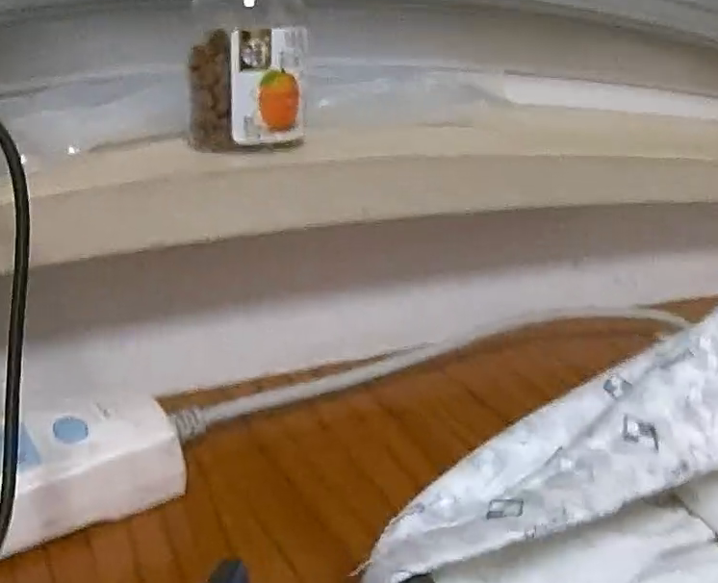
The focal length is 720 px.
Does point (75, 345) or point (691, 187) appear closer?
point (75, 345)

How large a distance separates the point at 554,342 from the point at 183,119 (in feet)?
0.729

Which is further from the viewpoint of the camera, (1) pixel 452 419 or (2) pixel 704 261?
(2) pixel 704 261

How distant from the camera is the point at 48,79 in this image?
0.310 meters

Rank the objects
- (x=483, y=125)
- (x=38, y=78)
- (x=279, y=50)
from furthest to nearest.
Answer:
(x=483, y=125)
(x=38, y=78)
(x=279, y=50)

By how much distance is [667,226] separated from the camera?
0.431 metres

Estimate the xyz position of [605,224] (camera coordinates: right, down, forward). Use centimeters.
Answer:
(14.3, -4.2, 40.4)

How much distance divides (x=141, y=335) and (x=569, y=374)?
0.680 ft

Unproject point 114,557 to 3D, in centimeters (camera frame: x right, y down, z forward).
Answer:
(-8.1, 8.6, 21.8)

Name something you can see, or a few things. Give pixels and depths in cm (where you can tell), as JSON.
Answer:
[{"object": "white power strip", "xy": [36, 486], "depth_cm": 21.3}, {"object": "window ledge", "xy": [400, 178]}, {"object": "wooden floor", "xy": [265, 475], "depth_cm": 26.6}, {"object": "clear jar", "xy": [249, 43]}]

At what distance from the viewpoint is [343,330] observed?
1.136ft

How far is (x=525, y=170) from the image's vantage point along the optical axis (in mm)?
310

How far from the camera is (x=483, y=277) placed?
14.73 inches

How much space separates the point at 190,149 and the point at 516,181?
13.8cm

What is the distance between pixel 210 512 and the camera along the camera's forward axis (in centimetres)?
24.4

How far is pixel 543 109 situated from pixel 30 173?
32.1 centimetres

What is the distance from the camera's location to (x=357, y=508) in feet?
0.824

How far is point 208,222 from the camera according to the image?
0.255 meters
